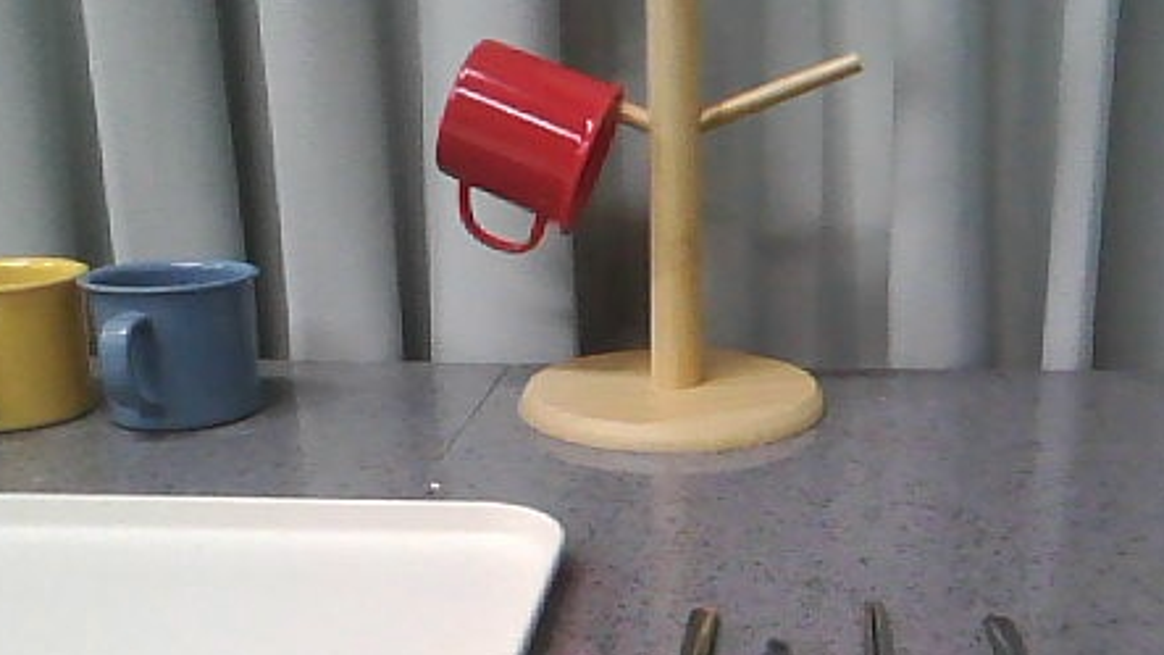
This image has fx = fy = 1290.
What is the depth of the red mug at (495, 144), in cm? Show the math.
Physical size: about 7.0 cm
Edges: (439, 124), (594, 180)
Size in pixels = sqrt((594 - 439)^2 + (180 - 124)^2) = 165 px
Distance from the camera = focal length * physical size / size in pixels = 1290 * 7.0 / 165 = 54.7 cm
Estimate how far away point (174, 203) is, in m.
0.693
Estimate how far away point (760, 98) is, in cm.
58.8
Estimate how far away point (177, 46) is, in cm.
67.4
